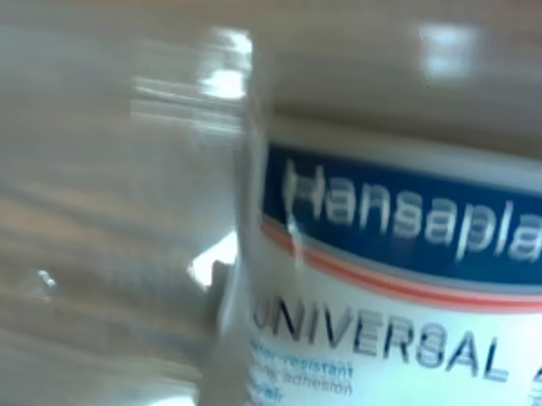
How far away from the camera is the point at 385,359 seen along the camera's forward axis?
14.1 centimetres

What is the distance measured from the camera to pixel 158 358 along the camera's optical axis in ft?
0.58

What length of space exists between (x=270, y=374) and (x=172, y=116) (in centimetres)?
7.8

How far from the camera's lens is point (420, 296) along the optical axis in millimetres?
136

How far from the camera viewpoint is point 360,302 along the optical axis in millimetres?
137

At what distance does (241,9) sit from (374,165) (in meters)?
0.07

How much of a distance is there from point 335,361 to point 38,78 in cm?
11.7

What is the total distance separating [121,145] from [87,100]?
0.02 metres

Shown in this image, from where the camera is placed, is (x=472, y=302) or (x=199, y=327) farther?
(x=199, y=327)

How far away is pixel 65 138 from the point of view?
17.1 cm

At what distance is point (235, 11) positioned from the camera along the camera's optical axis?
6.59 inches

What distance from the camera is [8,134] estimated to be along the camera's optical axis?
0.17m

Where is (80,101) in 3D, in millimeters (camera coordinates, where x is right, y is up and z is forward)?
(-57, 30, 170)

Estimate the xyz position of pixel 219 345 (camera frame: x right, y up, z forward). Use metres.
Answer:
(-0.016, -0.042, 0.172)

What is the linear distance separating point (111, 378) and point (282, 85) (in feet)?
0.34

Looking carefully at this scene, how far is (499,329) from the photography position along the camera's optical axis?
0.14m

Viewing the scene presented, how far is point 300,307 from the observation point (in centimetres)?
13.9

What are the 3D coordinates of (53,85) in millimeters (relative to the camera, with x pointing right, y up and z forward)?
(-65, 35, 170)

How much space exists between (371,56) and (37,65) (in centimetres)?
9.6

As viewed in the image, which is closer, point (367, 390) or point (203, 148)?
point (367, 390)

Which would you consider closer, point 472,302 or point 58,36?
point 472,302
